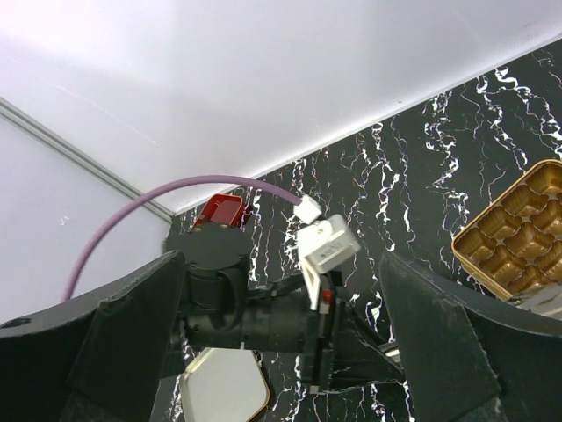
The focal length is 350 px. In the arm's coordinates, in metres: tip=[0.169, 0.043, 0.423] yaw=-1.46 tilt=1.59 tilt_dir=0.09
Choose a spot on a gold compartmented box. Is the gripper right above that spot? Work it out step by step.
Gold compartmented box: pixel (507, 248)
Going straight down, the gripper lands at: (490, 420)
Gap right in the picture ≈ 0.100 m
Gap up in the picture ≈ 0.187 m
Picture right, in the arm's axes = (cos(yaw), sin(yaw)) = (cos(-1.46), sin(-1.46)) = (0.111, -0.994)
Picture up, in the arm's axes = (-sin(yaw), cos(yaw)) = (0.994, 0.111)
Move = gap right · picture right + gap up · picture up = 0.100 · (0.111, -0.994) + 0.187 · (0.994, 0.111) = (0.197, -0.079) m
Target = tip + move = (0.169, 0.043) + (0.197, -0.079) = (0.366, -0.036) m
Distance to move = √(0.197² + (-0.079)²) = 0.212 m
Lined up (within 0.02 m)? 0.212 ≥ 0.02, so no
